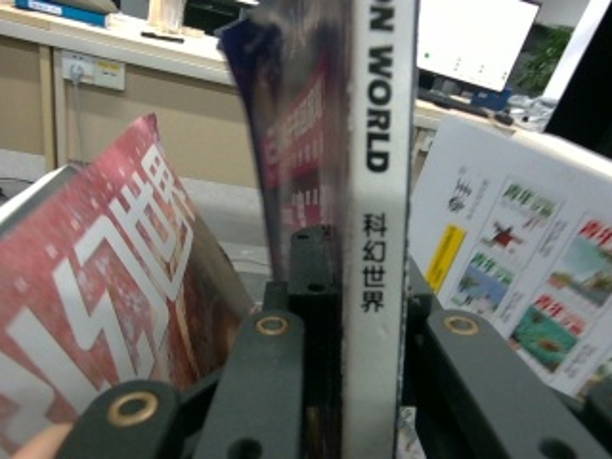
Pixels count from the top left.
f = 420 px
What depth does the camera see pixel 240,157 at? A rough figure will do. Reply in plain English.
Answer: Looks like 1.5 metres.
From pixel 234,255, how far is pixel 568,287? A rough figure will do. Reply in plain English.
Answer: Estimated: 1.6 metres.
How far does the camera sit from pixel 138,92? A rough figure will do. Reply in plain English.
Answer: The camera is 1.3 metres from pixel 138,92.
